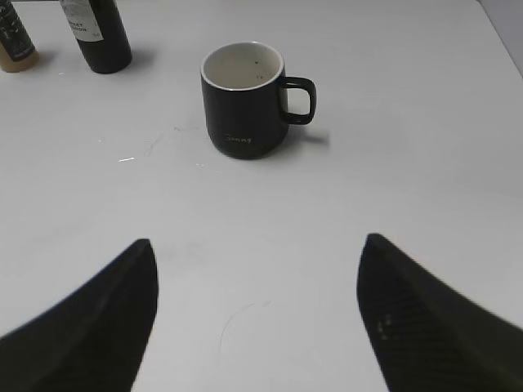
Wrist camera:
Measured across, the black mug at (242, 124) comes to 10.9 centimetres.
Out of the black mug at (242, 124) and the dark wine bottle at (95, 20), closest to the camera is the black mug.
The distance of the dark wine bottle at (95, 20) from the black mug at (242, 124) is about 23.8 centimetres.
